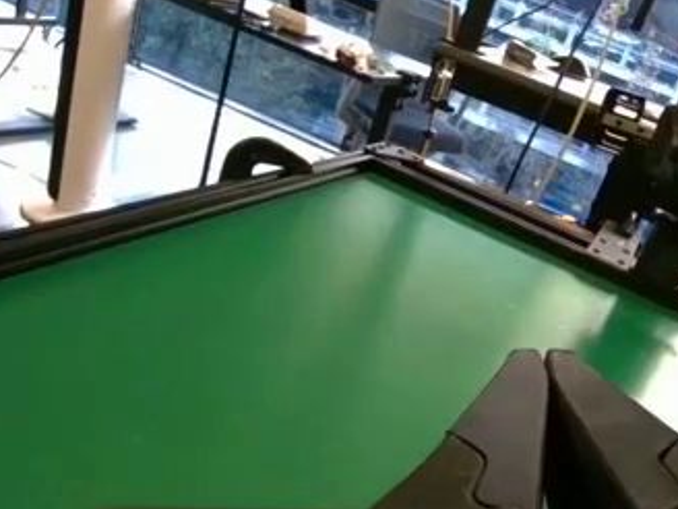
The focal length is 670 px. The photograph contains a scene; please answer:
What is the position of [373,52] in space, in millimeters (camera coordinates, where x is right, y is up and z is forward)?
(127, 699, 2350)

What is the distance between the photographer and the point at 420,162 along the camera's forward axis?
0.87 m

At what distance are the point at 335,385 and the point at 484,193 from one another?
0.48 metres

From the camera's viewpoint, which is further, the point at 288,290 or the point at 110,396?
the point at 288,290

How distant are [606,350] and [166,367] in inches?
14.66

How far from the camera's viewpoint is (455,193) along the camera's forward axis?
31.83 inches

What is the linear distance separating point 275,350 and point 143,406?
0.10 meters

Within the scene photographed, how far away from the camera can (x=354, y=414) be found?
15.60 inches

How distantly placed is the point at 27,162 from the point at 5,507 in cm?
262.7

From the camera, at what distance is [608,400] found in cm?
7.9

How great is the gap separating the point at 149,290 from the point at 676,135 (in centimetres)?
45.0

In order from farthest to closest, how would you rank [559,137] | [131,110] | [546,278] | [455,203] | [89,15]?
[131,110] → [89,15] → [559,137] → [455,203] → [546,278]

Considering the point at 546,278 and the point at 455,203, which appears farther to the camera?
the point at 455,203

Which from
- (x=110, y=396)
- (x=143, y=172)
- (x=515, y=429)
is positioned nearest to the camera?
(x=515, y=429)

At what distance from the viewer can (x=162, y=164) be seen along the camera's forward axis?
10.039 ft

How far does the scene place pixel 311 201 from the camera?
69.2cm

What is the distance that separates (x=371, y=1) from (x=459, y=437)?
3.60m

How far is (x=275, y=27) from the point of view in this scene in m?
2.22

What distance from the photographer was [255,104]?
3761 mm

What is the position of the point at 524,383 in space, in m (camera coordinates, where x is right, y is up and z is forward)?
(0.025, -0.017, 0.086)

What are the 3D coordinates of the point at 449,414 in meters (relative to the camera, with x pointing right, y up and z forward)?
(0.071, -0.102, 0.420)

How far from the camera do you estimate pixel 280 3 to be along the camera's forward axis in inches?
98.03

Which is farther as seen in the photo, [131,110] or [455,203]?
[131,110]
